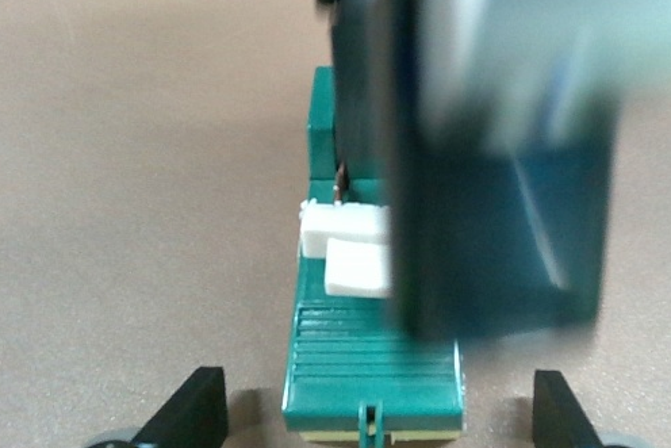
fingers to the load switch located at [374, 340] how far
44 mm.

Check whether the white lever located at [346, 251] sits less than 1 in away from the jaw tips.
No.

